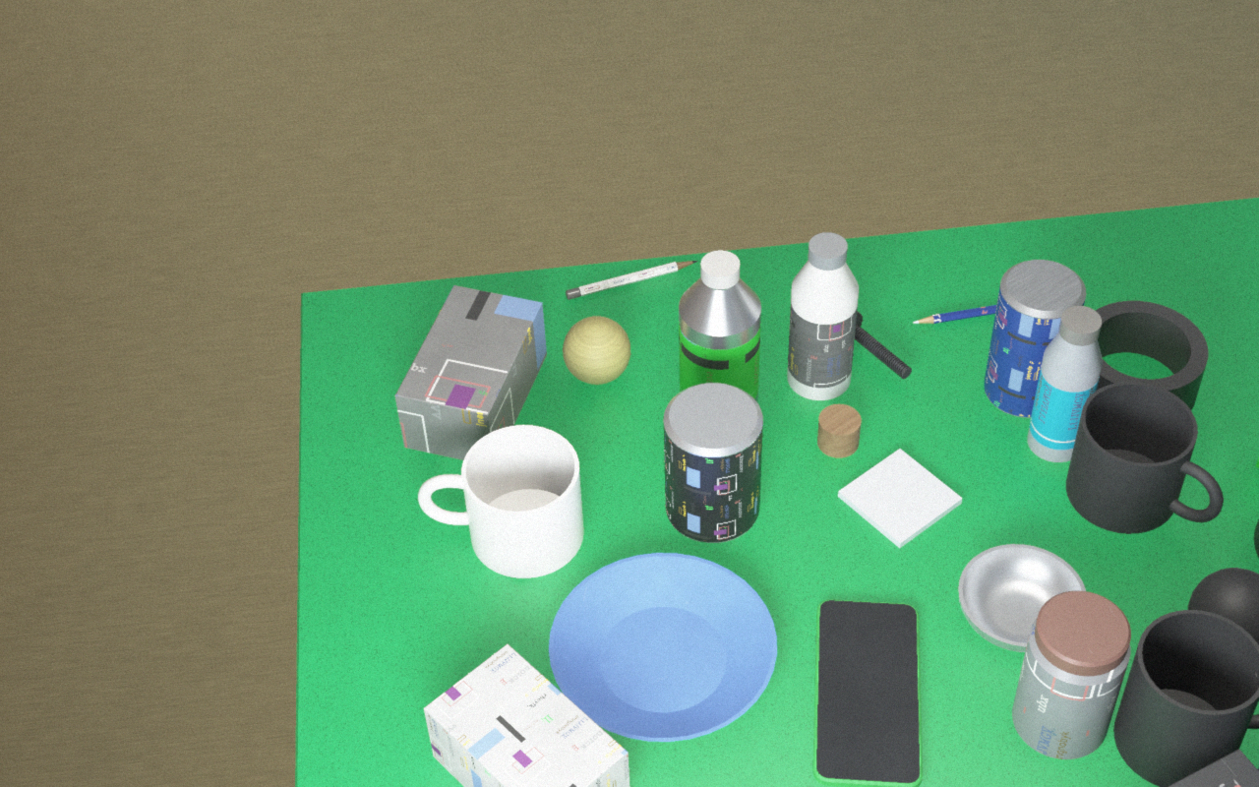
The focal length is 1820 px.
Work out how far the bottle at pixel (822, 321) is from the camera's viewpoint. Report lengths in feet. Format: JSON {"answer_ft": 4.7}
Find the depth of the bowl at pixel (1012, 591). Report lengths in feet. Format: JSON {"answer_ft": 4.5}
how far between the bowl at pixel (1012, 591) and the bottle at pixel (822, 321)
Report lengths in feet. Format: JSON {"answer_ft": 0.8}
Estimate the extra distance from the camera to the spot at pixel (551, 120) compared with the tile at pixel (900, 498). Report lengths in feet. Format: JSON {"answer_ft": 4.3}
